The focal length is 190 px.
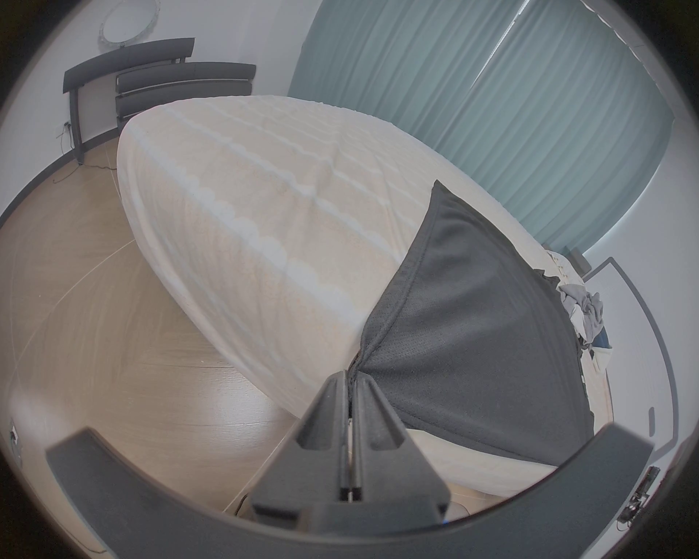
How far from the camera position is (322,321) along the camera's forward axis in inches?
4.59

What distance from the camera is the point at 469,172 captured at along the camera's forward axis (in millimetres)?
1252

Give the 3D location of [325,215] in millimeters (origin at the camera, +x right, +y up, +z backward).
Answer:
(-20, 56, -160)

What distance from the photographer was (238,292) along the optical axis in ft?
0.414

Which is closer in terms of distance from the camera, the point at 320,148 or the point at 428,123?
the point at 320,148

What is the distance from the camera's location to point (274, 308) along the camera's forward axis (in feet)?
0.382

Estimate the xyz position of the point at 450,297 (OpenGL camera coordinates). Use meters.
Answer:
(0.089, -0.016, -0.153)

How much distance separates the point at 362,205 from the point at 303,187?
64 mm

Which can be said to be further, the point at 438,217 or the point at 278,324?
the point at 438,217

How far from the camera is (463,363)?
0.414 ft

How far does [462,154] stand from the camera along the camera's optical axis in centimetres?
119.4

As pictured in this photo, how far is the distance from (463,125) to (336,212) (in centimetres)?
168.8

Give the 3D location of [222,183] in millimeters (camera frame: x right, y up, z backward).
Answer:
(-111, 84, -136)

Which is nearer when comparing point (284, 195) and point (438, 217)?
point (284, 195)

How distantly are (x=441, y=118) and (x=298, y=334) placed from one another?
1798 mm

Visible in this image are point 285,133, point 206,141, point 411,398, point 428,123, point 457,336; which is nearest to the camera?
point 411,398

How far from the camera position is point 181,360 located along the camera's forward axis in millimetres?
370

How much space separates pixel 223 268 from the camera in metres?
0.124

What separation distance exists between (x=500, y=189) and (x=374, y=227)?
1712mm

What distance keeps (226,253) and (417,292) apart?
0.474 feet

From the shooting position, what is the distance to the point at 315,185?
0.181 metres

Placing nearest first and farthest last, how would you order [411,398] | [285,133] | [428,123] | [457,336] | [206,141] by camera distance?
[411,398] → [457,336] → [206,141] → [285,133] → [428,123]

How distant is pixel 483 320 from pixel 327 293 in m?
0.154
